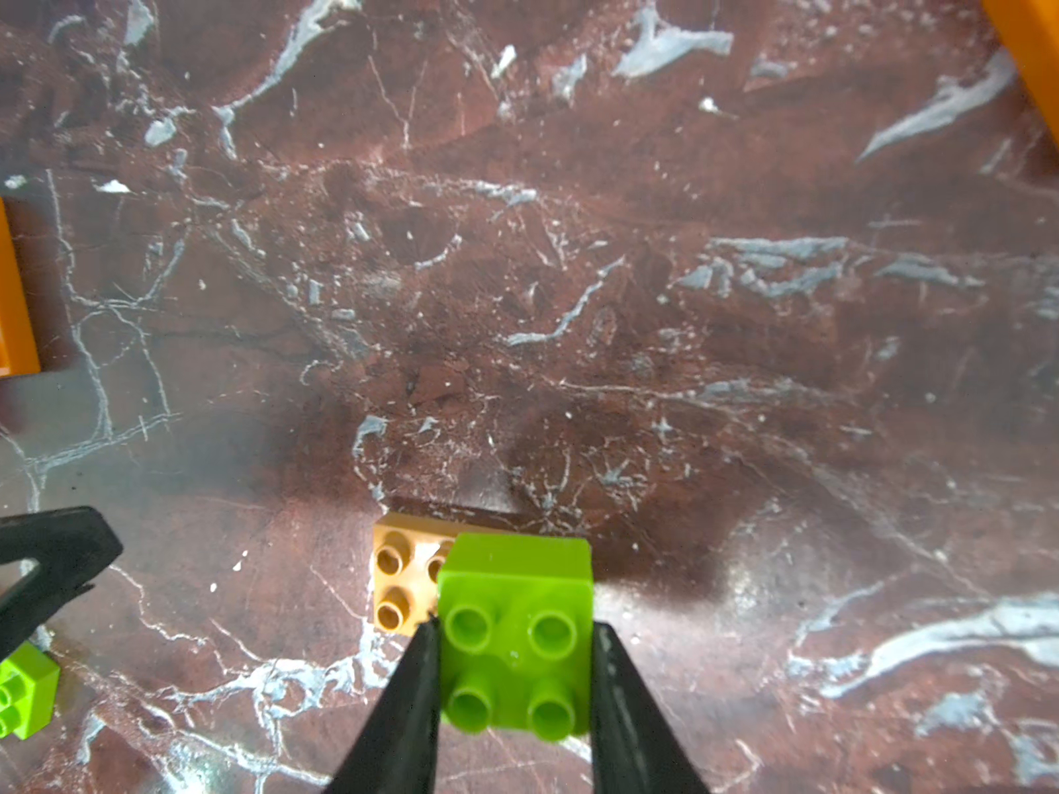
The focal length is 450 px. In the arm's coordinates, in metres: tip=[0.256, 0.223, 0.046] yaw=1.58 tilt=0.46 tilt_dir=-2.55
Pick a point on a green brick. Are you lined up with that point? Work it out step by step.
Green brick: pixel (517, 576)
Spot straight below the gripper: (515, 644)
Error right in the picture ≈ 0.002 m
Error up in the picture ≈ 0.017 m
Picture right, in the arm's axes = (cos(yaw), sin(yaw)) = (cos(1.58), sin(1.58)) = (-0.009, 1.000)
Picture up, in the arm's axes = (-sin(yaw), cos(yaw)) = (-1.000, -0.009)
Move = error right × picture right + error up × picture up = 0.002 × (-0.009, 1.000) + 0.017 × (-1.000, -0.009) = (-0.017, 0.002) m
New position = tip + move = (0.256, 0.223) + (-0.017, 0.002) = (0.239, 0.225) m
Distance to move = √((-0.017)² + 0.002²) = 0.017 m
Lined up (within 0.02 m)? 0.017 < 0.02, so yes
